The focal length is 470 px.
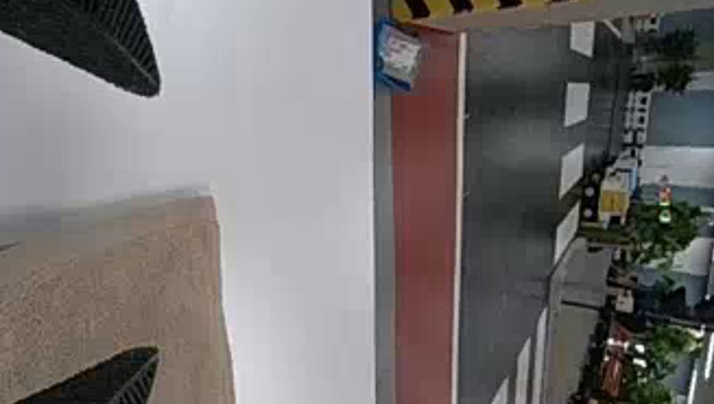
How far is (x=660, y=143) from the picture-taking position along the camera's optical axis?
44.088 ft

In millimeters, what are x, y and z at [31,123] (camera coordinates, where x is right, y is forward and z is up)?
(-171, 245, 41)

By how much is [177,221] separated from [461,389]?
3673 millimetres

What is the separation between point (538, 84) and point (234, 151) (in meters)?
4.837

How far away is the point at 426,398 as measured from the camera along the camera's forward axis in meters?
2.985

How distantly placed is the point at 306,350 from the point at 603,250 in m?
9.383

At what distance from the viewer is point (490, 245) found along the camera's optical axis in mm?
3862

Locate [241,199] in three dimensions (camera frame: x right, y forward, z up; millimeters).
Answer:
(-91, 372, 2)

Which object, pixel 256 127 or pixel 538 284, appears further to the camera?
pixel 538 284

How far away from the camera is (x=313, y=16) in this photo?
418 mm

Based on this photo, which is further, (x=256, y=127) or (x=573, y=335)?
(x=573, y=335)

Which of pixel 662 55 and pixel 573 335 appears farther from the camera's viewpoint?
pixel 662 55

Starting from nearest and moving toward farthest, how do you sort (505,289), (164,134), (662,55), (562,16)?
(164,134)
(562,16)
(505,289)
(662,55)

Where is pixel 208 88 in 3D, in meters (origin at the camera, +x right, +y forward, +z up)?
(-0.106, 0.338, 0.081)

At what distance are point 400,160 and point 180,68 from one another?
2096mm

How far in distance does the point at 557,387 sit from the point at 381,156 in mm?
6811

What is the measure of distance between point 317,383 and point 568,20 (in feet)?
7.770

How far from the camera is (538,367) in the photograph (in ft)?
19.596

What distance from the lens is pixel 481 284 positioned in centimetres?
376.4

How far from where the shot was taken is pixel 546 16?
88.00 inches

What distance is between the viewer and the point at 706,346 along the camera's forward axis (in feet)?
35.776

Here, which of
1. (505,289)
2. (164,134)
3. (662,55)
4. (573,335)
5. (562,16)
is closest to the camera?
(164,134)

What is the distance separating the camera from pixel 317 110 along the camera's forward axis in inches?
17.19
